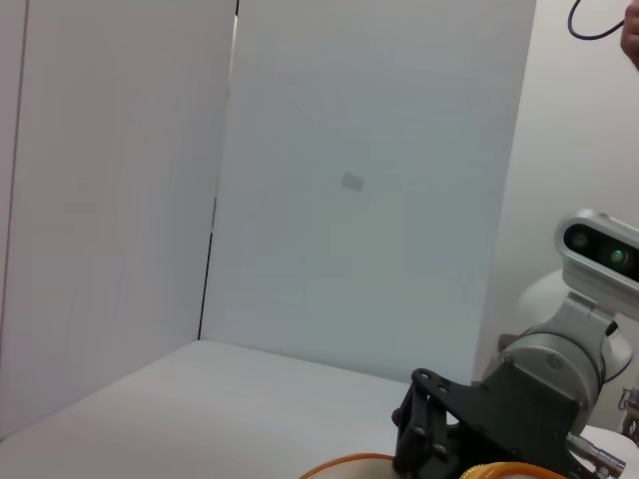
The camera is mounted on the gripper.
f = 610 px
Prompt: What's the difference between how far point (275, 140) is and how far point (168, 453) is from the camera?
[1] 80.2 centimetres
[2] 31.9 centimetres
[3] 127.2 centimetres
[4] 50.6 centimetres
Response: [2]

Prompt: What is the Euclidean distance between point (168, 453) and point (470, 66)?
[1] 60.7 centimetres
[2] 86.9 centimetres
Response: [1]

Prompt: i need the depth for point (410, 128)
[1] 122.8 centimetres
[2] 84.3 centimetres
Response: [2]

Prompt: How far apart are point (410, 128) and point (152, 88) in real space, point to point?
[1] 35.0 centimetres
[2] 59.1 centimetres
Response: [1]

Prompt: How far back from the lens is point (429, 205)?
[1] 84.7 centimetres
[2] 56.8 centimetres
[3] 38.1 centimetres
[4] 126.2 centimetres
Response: [1]

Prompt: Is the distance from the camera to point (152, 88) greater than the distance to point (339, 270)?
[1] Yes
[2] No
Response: [2]

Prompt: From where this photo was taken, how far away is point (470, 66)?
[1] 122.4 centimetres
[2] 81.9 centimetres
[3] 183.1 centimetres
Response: [2]

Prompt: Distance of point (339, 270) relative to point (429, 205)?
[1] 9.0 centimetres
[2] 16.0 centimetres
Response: [2]

